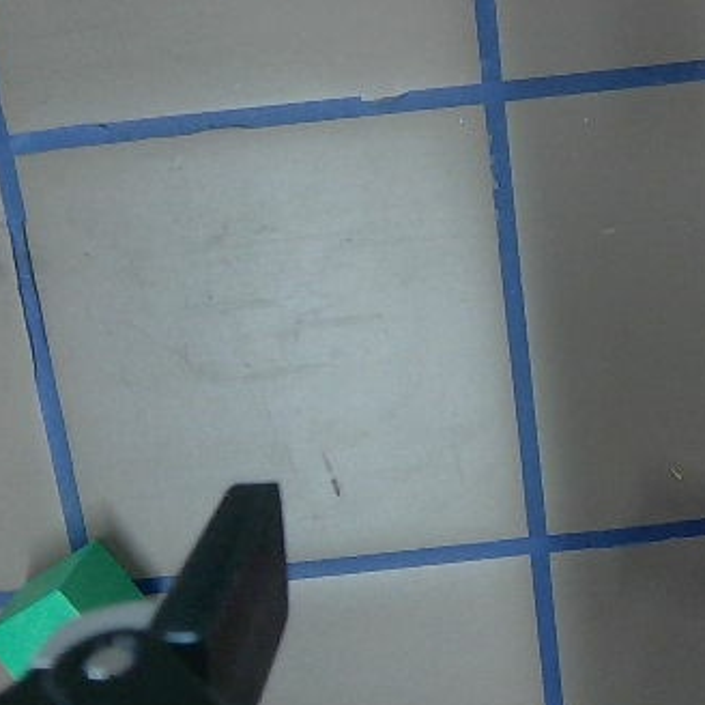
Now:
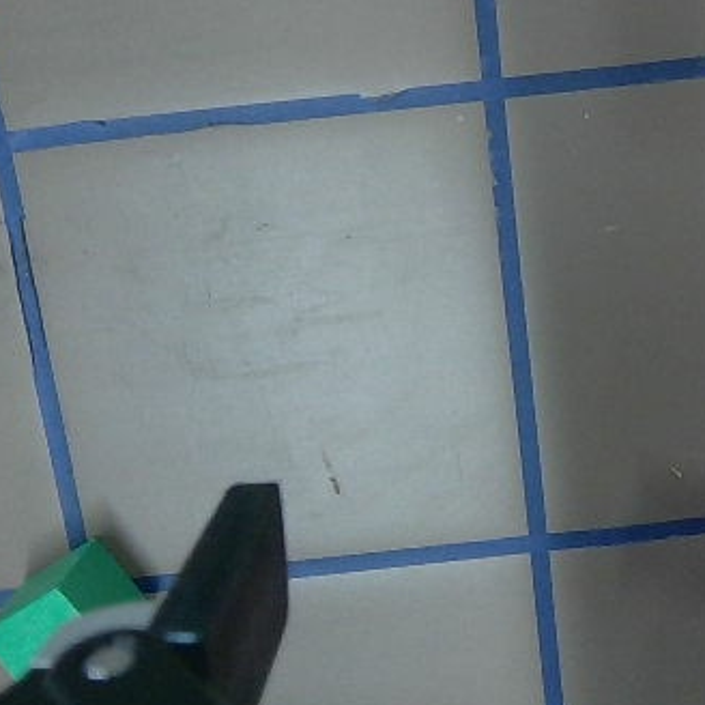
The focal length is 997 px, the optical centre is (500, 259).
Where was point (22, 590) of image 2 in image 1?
[23, 591]
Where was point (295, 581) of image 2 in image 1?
[295, 582]
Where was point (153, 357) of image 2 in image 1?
[154, 359]
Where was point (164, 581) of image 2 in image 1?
[165, 582]
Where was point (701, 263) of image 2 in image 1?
[701, 265]
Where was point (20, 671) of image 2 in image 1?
[20, 671]
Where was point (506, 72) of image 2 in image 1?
[506, 75]
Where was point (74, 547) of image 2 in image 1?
[75, 548]
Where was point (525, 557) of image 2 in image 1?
[525, 559]
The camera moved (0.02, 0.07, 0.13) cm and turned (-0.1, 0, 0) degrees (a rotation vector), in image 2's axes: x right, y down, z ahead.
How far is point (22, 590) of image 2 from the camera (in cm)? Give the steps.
Same point in image 1: (23, 591)
Lens distortion: small
Without the rotation = (23, 591) rotated by (0.1, 0, 0) degrees = (23, 589)
Parallax in x = 23 - 22 = 1 px, too small to triangulate
Estimated depth ~ 50.5 cm
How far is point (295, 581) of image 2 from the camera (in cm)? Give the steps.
Same point in image 1: (295, 582)
Lens distortion: small
Without the rotation = (295, 582) rotated by (0.1, 0, 0) degrees = (295, 580)
Parallax in y = 580 - 581 = -1 px, too small to triangulate
Estimated depth ~ 51.5 cm
